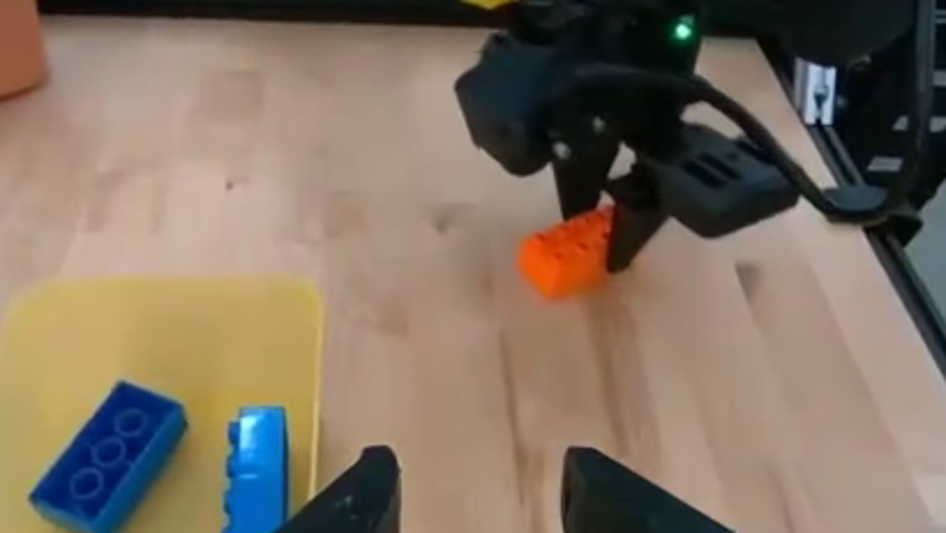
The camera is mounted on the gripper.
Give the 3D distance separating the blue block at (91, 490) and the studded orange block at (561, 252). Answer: 252 millimeters
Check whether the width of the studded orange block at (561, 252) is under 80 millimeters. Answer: yes
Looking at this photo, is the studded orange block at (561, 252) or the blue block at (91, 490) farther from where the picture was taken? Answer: the studded orange block
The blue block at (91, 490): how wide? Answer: 37 millimeters
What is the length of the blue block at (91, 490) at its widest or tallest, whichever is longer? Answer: 65 millimeters
